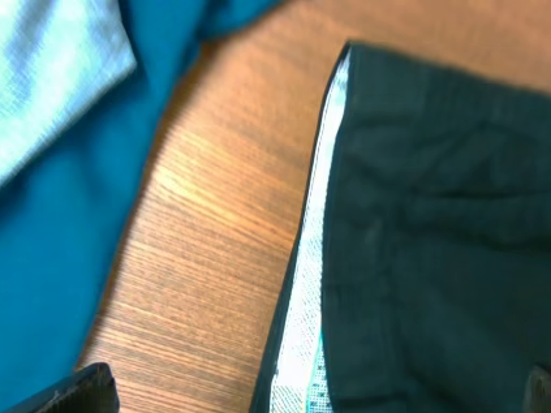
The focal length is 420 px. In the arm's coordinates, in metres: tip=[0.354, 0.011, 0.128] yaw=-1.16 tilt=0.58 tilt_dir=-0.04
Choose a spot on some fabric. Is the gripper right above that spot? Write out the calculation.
Fabric: pixel (14, 60)
Going straight down, the gripper lands at: (251, 311)
Offset right in the picture: about -0.099 m
Offset up in the picture: about 0.105 m
Picture right, in the arm's axes = (cos(yaw), sin(yaw)) = (cos(-1.16), sin(-1.16)) = (0.399, -0.917)
Picture up, in the arm's axes = (-sin(yaw), cos(yaw)) = (0.917, 0.399)
Move = offset right * picture right + offset up * picture up = -0.099 * (0.399, -0.917) + 0.105 * (0.917, 0.399) = (0.057, 0.133) m
Goal = tip + move = (0.354, 0.011) + (0.057, 0.133) = (0.411, 0.144) m
Length of the move = sqrt(0.057^2 + 0.133^2) = 0.145 m
Lined up (within 0.02 m)? 0.145 >= 0.02, so no
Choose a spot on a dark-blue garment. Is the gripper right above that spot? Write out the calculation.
Dark-blue garment: pixel (3, 299)
Going straight down, the gripper lands at: (251, 311)
Offset right in the picture: about -0.114 m
Offset up in the picture: about 0.009 m
Picture right, in the arm's axes = (cos(yaw), sin(yaw)) = (cos(-1.16), sin(-1.16)) = (0.399, -0.917)
Picture up, in the arm's axes = (-sin(yaw), cos(yaw)) = (0.917, 0.399)
Move = offset right * picture right + offset up * picture up = -0.114 * (0.399, -0.917) + 0.009 * (0.917, 0.399) = (-0.037, 0.108) m
Goal = tip + move = (0.354, 0.011) + (-0.037, 0.108) = (0.317, 0.119) m
Length of the move = sqrt((-0.037)^2 + 0.108^2) = 0.114 m
Lined up (within 0.02 m)? 0.114 >= 0.02, so no
